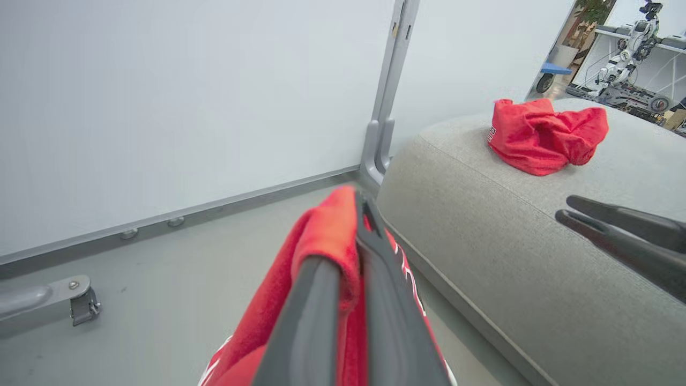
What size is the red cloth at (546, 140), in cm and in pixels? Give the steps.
True size ~ 11.2 cm
Opposite edges: (541, 175), (552, 107)
Size in pixels = sqrt((552 - 541)**2 + (175 - 107)**2) = 69 px
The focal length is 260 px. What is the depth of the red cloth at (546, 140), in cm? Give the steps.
Depth = focal length * true size / size in pixels = 260 * 11.2 / 69 = 42.2 cm
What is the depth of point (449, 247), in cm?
48.6
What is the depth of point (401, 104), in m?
0.840
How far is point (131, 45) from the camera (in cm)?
39.3
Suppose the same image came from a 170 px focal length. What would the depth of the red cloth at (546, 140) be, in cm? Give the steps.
Depth = focal length * true size / size in pixels = 170 * 11.2 / 69 = 27.6 cm
